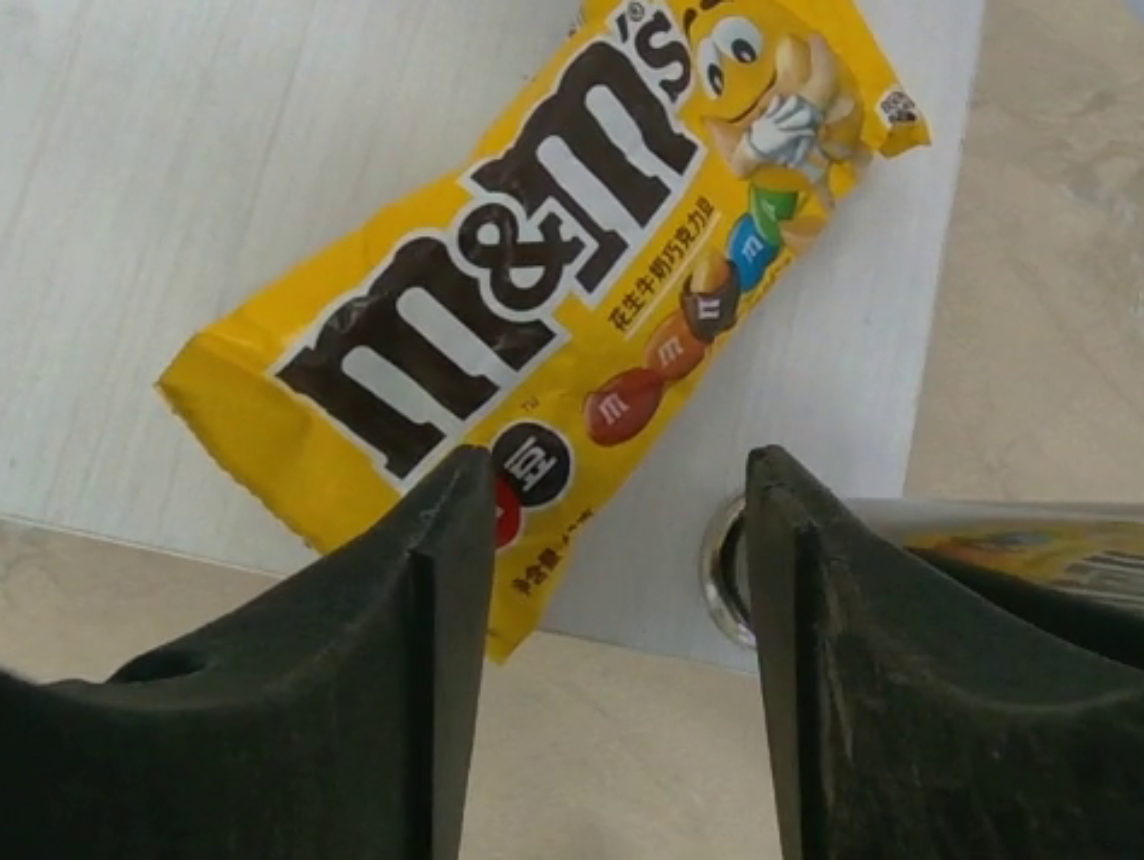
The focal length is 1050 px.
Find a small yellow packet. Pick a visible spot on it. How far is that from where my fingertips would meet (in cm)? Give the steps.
Where the fingertips would meet: pixel (621, 467), depth ~ 15.0 cm
Small yellow packet: pixel (510, 324), depth ~ 14.7 cm
Forward = object depth - fingertip depth = 14.7 - 15.0 = -0.3 cm
Right of the fingertips ~ -1.5 cm
Down from the fingertips ~ -2.0 cm
Straight-line distance = sqrt(forward**2 + right**2 + down**2) = sqrt((-0.3)**2 + (-1.5)**2 + (-2.0)**2) = 2.5 cm
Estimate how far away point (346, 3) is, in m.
0.17
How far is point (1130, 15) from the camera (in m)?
0.31
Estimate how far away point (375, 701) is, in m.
0.09
